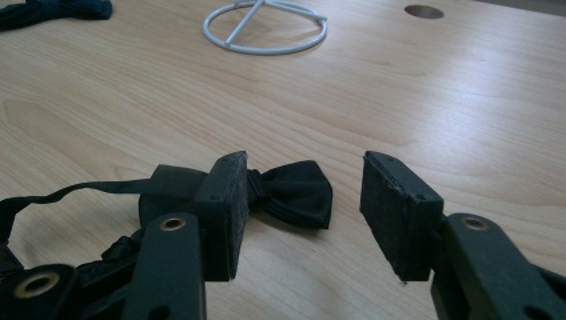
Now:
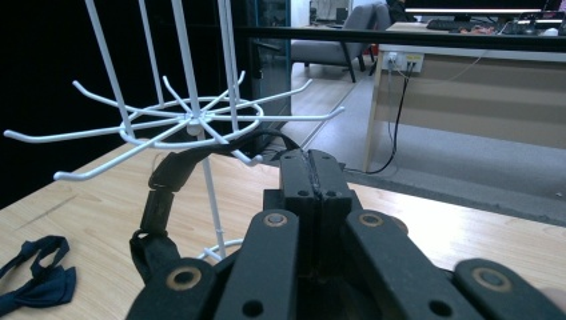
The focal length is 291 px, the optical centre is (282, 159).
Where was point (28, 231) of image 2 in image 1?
out of view
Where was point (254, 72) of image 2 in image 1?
out of view
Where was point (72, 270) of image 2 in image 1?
[108, 2]
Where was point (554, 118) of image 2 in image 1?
out of view
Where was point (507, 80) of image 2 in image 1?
out of view
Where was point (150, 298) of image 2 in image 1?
on the gripper
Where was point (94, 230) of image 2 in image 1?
out of view
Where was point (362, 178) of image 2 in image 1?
hidden
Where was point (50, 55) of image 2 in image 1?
out of view
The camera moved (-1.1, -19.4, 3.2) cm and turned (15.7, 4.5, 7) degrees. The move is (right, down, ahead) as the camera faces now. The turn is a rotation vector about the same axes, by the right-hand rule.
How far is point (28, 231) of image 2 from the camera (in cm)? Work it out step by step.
Same point in image 1: out of view, so can't triangulate
Estimated depth ≈ 40.2 cm
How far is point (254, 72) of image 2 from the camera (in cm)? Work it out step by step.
Same point in image 1: out of view, so can't triangulate
Estimated depth ≈ 150.3 cm
